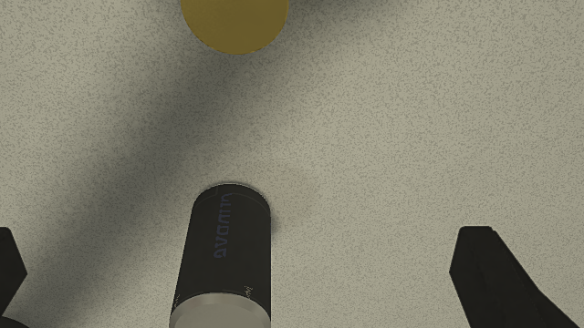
1. gripper has to go left to reach the can at 225,261?
Options: No | Yes
Yes
2. Left or right of the claw is the surface at 73,267?
Options: left | right
left
3. How should I move, left or right, to get my gripper in line with the surface at 497,228?
Options: left | right
right
